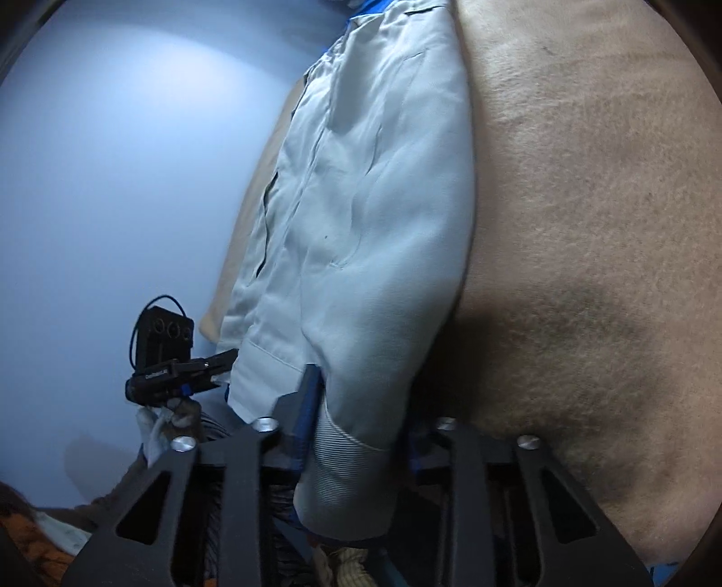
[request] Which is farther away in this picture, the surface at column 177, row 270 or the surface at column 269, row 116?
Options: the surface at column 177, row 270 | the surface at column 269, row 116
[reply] the surface at column 269, row 116
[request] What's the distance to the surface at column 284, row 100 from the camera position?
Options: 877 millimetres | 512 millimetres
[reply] 512 millimetres
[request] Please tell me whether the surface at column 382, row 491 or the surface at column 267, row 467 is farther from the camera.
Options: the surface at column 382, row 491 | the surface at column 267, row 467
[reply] the surface at column 382, row 491
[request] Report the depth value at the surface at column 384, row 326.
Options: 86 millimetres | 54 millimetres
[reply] 86 millimetres
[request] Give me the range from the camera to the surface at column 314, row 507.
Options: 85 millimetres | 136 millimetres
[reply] 85 millimetres
